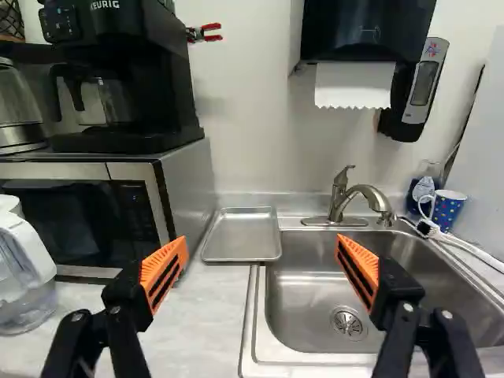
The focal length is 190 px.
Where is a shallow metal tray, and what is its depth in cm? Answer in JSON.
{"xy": [244, 235], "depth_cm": 66.1}
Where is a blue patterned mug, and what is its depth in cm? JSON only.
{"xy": [449, 202], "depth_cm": 61.9}
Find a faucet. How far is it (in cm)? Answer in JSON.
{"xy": [379, 202], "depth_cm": 48.8}
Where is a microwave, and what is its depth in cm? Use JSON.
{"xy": [102, 212], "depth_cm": 38.3}
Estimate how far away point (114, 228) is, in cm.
39.8
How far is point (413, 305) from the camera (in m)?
0.107
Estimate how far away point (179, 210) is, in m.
0.435
